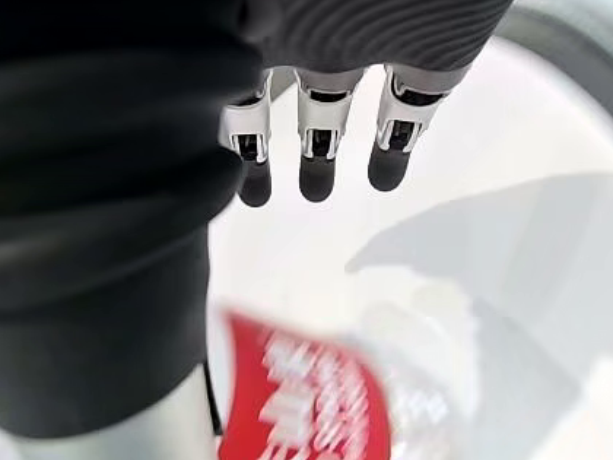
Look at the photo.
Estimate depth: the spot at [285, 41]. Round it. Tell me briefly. The z-distance from the camera to the spot at [285, 41] is 0.07 metres.
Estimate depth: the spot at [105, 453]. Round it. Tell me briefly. The z-distance from the camera to the spot at [105, 453] is 0.07 metres.
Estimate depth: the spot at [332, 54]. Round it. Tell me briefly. The z-distance from the camera to the spot at [332, 54] is 0.08 metres.
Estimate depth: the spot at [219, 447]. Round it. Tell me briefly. The z-distance from the camera to the spot at [219, 447] is 0.13 metres.
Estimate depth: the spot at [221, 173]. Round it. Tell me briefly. The z-distance from the camera to the spot at [221, 173] is 0.06 metres.
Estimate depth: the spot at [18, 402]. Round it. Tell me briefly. The z-distance from the camera to the spot at [18, 402] is 0.06 metres.
